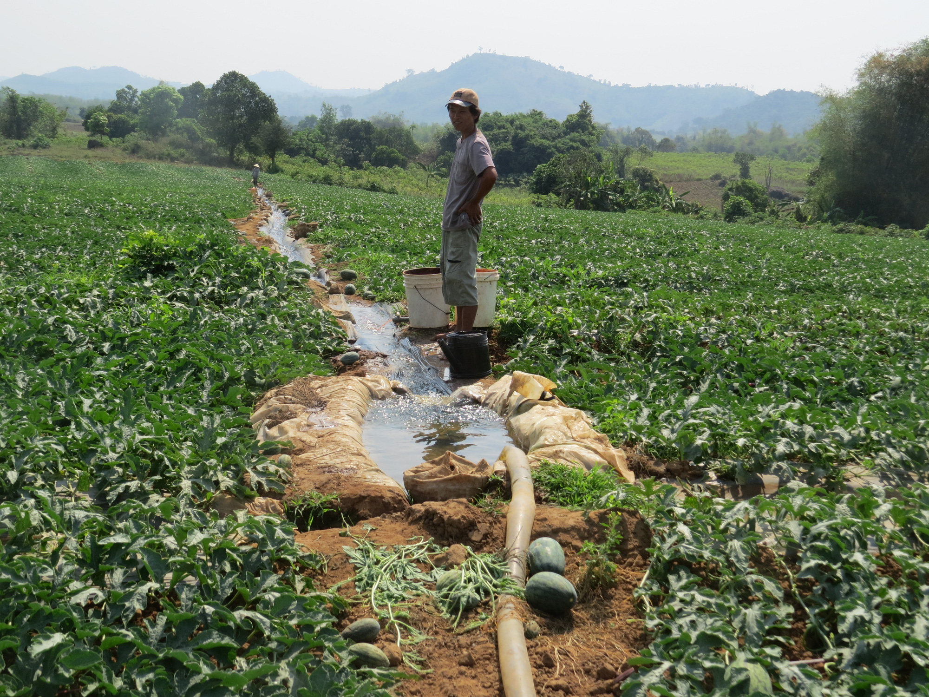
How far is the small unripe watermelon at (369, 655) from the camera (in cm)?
223.8
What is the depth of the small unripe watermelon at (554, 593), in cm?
260.5
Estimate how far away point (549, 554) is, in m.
2.81
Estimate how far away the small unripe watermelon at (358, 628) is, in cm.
238.5
